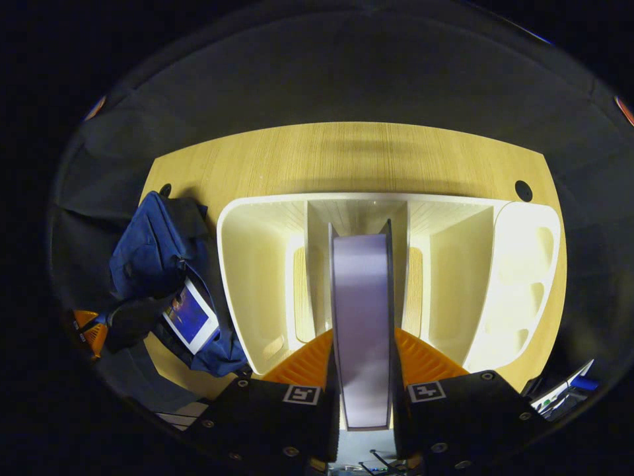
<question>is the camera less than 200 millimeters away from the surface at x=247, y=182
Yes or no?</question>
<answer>no</answer>
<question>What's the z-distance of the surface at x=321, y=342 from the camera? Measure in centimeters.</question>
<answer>About 12.1 centimeters from the camera.</answer>
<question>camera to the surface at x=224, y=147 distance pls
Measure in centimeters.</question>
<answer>Somewhere near 40.9 centimeters.</answer>
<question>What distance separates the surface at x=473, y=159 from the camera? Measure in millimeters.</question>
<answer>308 millimeters.</answer>
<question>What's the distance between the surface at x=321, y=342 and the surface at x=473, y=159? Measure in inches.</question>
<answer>About 17.1 inches, straight-line.</answer>
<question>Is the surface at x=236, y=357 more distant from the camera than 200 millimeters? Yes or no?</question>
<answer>yes</answer>
